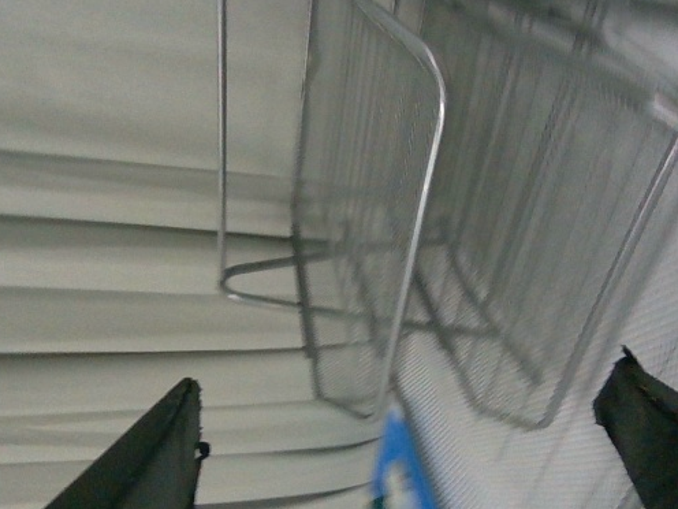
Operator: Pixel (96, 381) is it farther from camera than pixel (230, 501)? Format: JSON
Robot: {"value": false}
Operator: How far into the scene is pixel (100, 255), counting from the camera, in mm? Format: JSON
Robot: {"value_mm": 588}
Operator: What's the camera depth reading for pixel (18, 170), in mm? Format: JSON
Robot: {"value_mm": 532}
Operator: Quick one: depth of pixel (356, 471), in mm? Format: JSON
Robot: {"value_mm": 922}
